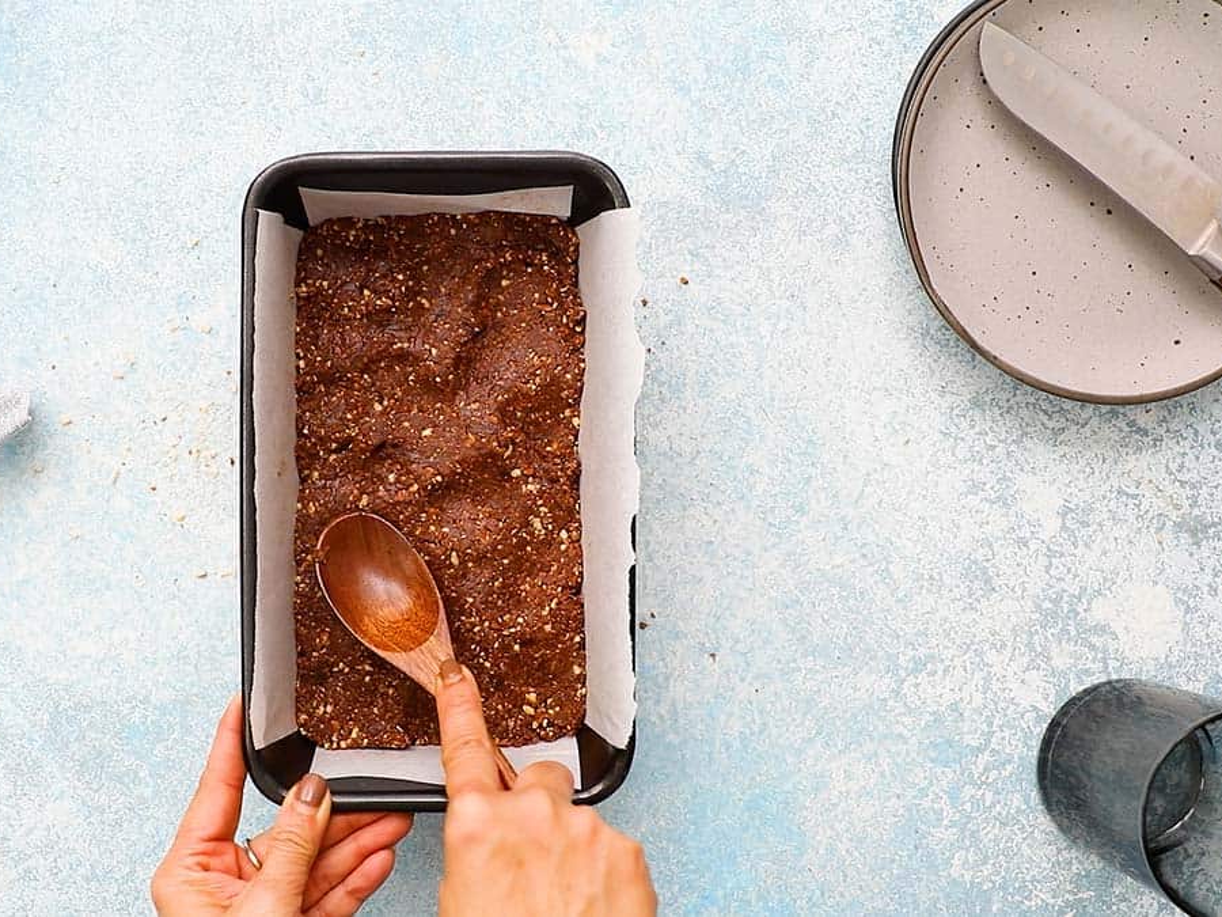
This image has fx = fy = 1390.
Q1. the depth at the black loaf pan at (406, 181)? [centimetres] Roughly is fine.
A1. 52 centimetres

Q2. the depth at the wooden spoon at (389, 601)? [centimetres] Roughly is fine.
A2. 52 centimetres

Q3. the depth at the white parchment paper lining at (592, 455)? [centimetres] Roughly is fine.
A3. 54 centimetres

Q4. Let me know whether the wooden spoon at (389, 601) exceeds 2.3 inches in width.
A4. no

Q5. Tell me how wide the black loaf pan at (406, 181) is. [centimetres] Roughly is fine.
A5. 16 centimetres

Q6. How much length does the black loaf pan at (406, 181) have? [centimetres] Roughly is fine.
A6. 24 centimetres

